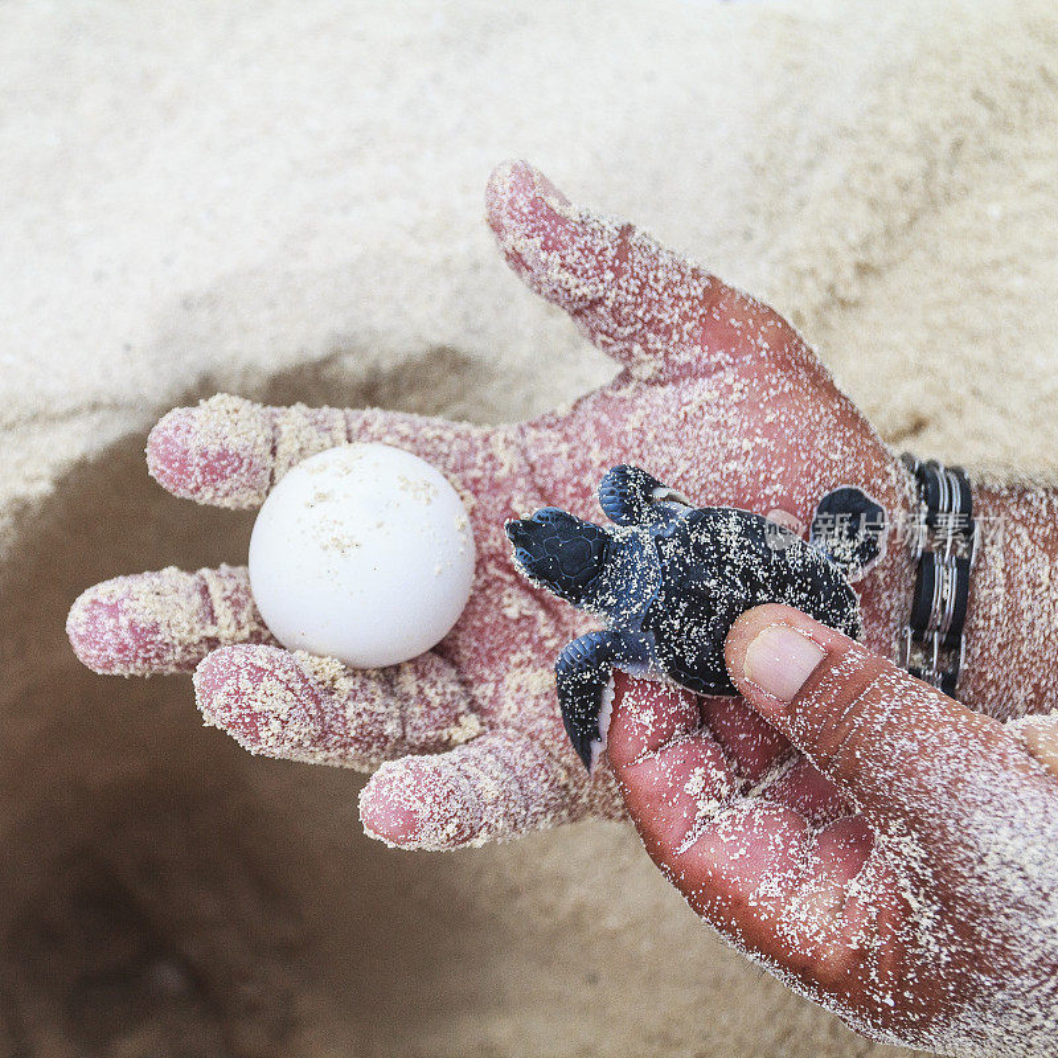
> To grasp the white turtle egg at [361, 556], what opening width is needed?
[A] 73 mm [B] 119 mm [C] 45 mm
[C]
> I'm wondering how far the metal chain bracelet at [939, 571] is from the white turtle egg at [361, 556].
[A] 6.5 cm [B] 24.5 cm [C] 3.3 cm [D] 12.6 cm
[D]
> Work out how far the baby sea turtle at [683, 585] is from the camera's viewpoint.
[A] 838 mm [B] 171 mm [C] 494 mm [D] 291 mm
[D]
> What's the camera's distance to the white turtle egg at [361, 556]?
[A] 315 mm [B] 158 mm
[A]
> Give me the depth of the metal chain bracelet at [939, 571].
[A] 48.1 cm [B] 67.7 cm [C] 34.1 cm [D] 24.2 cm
[C]
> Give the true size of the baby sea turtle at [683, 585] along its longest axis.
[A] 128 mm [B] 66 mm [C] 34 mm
[B]
